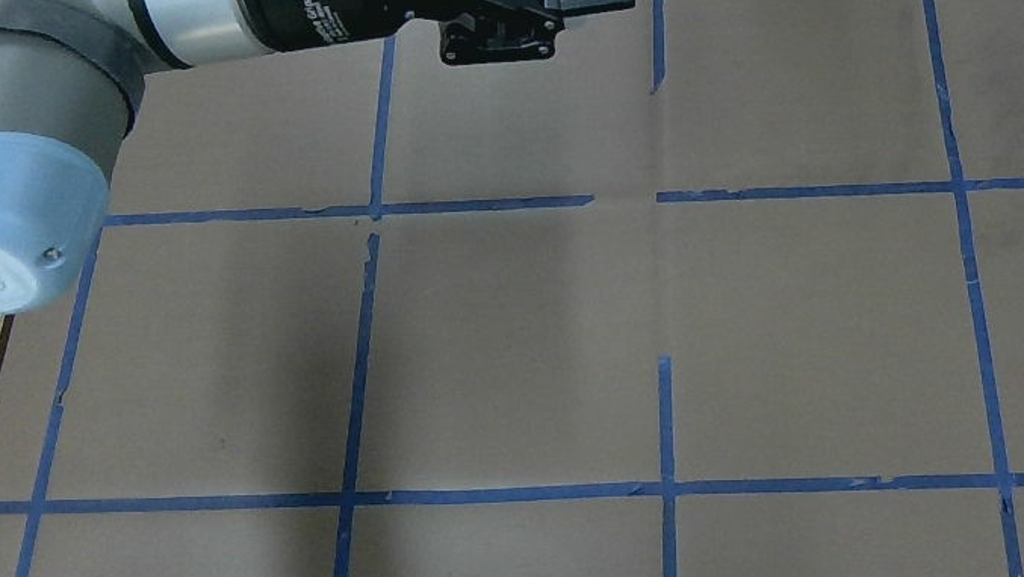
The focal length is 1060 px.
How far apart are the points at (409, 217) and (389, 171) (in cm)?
4.6
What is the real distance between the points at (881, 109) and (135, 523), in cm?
67.9
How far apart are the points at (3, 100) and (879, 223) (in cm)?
63.4
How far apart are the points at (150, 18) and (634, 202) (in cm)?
47.0
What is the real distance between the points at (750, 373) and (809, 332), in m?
0.06
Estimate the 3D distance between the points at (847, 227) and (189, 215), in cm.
55.5
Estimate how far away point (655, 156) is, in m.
0.90
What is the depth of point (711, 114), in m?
0.91
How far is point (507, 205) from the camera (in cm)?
88.9
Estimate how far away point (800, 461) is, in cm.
79.0
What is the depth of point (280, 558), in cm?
77.8
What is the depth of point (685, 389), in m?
0.81
